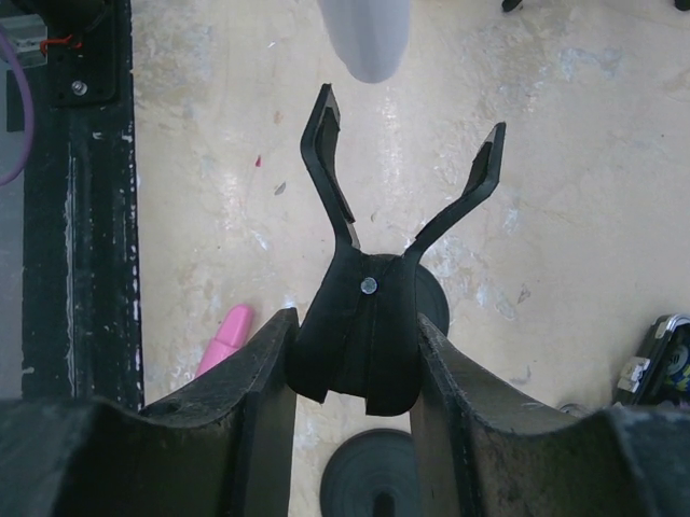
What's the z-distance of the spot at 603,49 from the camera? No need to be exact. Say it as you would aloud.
Forty-two centimetres.
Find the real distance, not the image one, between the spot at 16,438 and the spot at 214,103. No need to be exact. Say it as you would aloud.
Forty-six centimetres.
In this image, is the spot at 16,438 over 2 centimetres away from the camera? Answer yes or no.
Yes.
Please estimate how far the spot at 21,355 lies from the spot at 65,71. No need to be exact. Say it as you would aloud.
Twenty-eight centimetres.
